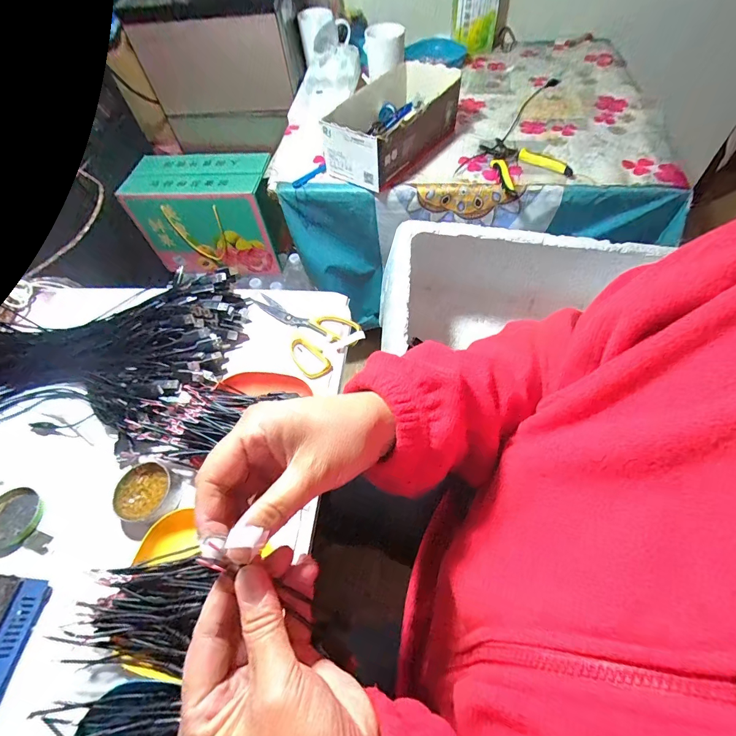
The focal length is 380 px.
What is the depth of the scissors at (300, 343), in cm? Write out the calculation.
Opposite edges: (259, 291), (329, 373)
True span across the view ≈ 15.3 cm
Apparent span = √((329 − 259)² + (373 − 291)²) = 108 px
Depth = focal length × true span / apparent span = 380 × 15.3 / 108 = 53.8 cm
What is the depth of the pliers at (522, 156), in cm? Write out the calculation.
Opposite edges: (479, 146), (573, 177)
True span across the view ≈ 17.5 cm
Apparent span = √((573 − 479)² + (177 − 146)²) = 99 px
Depth = focal length × true span / apparent span = 380 × 17.5 / 99 = 67.2 cm
